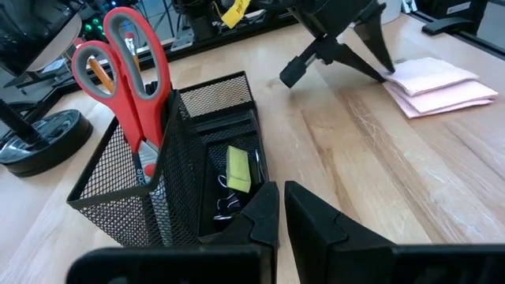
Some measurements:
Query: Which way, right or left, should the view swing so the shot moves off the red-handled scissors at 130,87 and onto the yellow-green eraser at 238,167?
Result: right
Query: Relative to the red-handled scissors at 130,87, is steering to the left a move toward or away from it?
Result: toward
